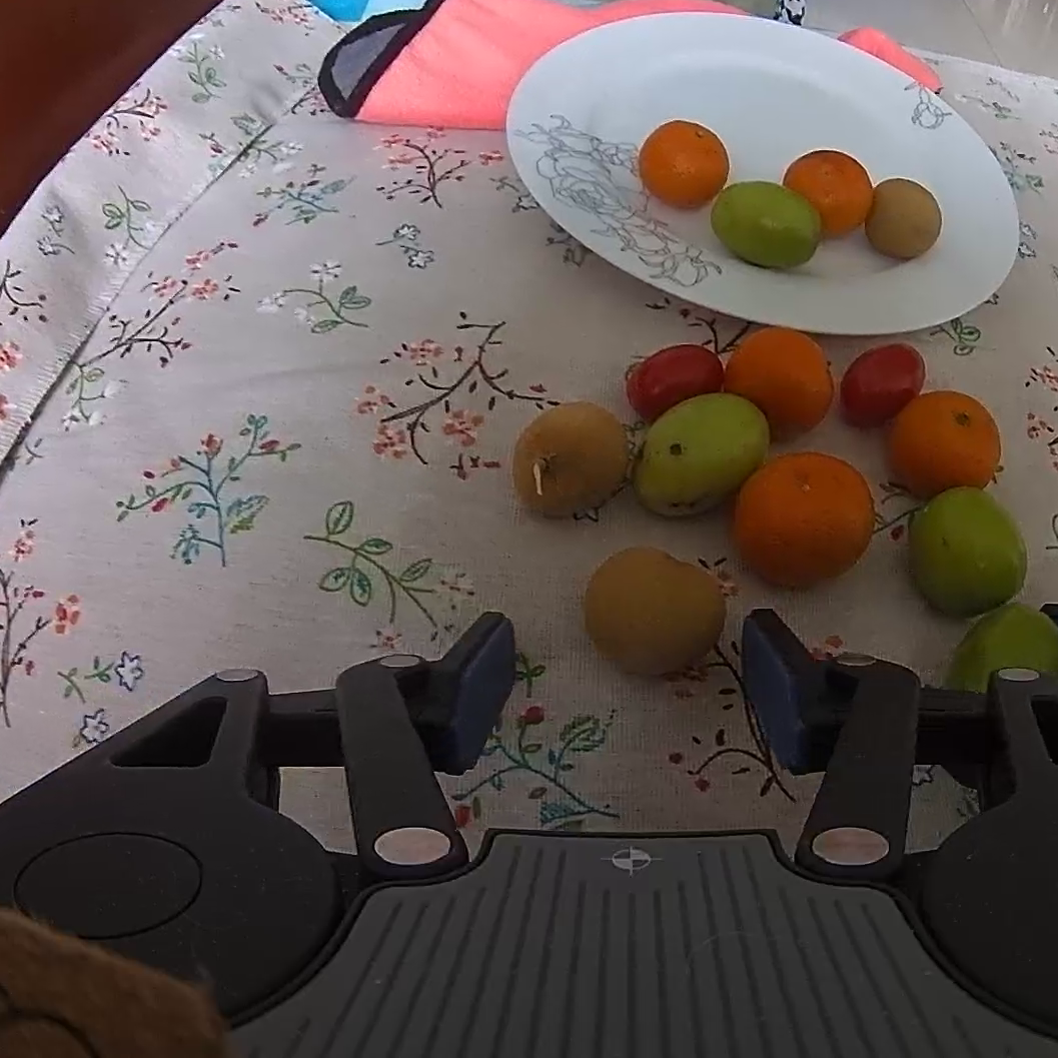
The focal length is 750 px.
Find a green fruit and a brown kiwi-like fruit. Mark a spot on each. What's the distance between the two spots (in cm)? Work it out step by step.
Green fruit: pixel (708, 445), depth ≈ 17.7 cm
Brown kiwi-like fruit: pixel (569, 463), depth ≈ 17.4 cm
Gap in the image plane ≈ 3.3 cm
Depth gap = 17.7 − 17.4 = 0.3 cm
Distance = √(gap in the image plane² + depth gap²) = √(3.3² + 0.3²) = 3.3 cm
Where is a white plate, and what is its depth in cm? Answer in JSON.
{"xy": [780, 93], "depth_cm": 30.3}
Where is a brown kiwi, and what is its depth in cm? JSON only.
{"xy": [902, 224], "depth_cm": 23.7}
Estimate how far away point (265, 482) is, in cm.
18.5
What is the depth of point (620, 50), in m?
0.29
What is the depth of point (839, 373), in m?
0.22
